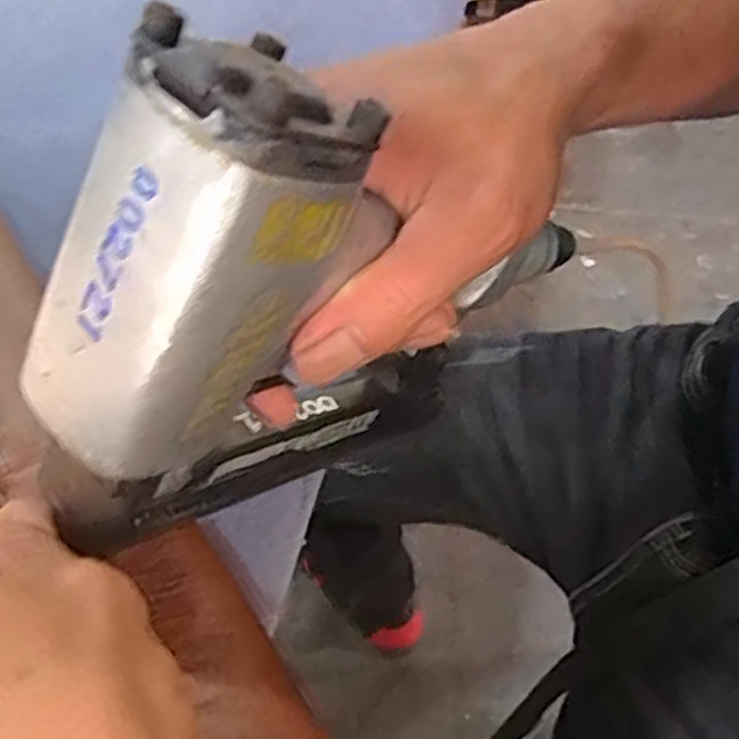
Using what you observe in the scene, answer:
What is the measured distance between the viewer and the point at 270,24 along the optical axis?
49.7 centimetres

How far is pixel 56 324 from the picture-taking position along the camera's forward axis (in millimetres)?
172

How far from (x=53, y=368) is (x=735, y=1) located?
25.5 cm

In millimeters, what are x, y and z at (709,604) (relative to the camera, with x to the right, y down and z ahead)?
(167, 116, 428)

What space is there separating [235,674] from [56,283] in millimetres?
102

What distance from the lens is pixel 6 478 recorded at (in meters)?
0.232

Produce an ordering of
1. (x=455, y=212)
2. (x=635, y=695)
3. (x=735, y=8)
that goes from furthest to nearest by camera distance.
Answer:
(x=635, y=695) > (x=735, y=8) > (x=455, y=212)

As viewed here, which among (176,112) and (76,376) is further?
(76,376)

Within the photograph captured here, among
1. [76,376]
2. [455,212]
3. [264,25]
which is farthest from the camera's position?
[264,25]

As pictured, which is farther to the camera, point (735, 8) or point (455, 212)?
point (735, 8)

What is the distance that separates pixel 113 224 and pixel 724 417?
411 millimetres

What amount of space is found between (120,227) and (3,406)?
11.9 cm

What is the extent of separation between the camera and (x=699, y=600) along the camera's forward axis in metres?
0.432

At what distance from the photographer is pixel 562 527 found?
20.73 inches

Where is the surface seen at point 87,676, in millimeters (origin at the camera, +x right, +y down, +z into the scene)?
(-45, 48, 131)

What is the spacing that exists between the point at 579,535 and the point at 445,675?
56.2cm

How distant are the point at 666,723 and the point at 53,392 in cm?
38.2

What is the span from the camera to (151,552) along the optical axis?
0.731ft

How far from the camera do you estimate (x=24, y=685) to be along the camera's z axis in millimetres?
124

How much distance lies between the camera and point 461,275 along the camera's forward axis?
0.696 ft

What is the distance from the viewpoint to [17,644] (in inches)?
5.08

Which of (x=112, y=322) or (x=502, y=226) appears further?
(x=502, y=226)

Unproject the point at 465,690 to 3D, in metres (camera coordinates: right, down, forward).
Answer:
(0.110, 0.373, 0.997)
